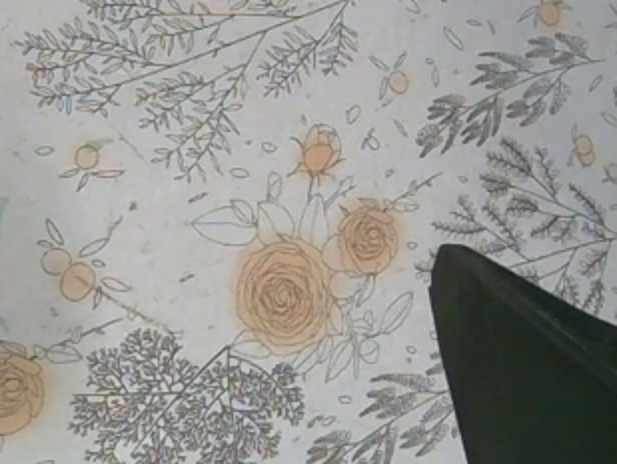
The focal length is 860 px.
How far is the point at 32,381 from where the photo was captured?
27.5 centimetres

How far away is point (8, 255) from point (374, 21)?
0.170 metres

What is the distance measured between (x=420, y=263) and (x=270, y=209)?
69 millimetres

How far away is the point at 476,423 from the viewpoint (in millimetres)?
132

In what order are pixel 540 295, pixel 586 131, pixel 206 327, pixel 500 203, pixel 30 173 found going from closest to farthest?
pixel 540 295
pixel 30 173
pixel 206 327
pixel 500 203
pixel 586 131

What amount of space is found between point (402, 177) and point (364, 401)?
0.287 ft

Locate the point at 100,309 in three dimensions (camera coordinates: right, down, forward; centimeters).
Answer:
(-7.0, 2.6, 28.6)

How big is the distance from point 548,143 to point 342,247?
113 mm

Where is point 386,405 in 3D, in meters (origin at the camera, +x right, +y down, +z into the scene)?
(0.028, 0.065, 0.339)

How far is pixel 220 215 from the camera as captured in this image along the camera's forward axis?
309mm

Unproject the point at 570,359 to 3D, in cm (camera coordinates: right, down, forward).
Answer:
(2.9, 1.4, 10.1)

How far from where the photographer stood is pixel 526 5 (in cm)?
38.2

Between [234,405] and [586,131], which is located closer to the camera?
[234,405]

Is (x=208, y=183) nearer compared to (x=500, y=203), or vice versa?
(x=208, y=183)

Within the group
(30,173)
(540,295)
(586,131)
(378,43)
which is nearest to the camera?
(540,295)

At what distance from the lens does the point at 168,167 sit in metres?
0.300

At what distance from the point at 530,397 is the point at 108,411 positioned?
202 mm

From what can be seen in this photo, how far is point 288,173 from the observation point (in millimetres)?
323

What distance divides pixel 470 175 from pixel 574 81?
7.4 cm

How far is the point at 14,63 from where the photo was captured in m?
0.274

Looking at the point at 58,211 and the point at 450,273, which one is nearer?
the point at 450,273

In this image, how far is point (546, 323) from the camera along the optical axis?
0.361ft

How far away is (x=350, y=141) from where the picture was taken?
336mm
